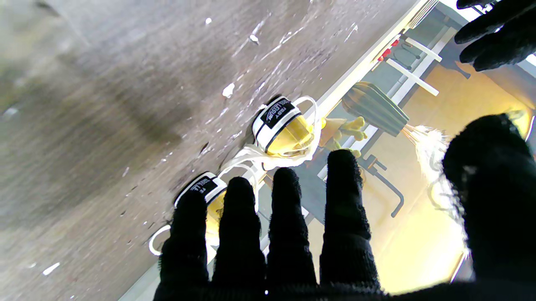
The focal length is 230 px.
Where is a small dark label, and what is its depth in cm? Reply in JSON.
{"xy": [282, 107], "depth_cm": 26.7}
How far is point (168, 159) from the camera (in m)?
0.18
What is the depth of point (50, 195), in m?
0.10
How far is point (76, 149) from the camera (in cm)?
9.6
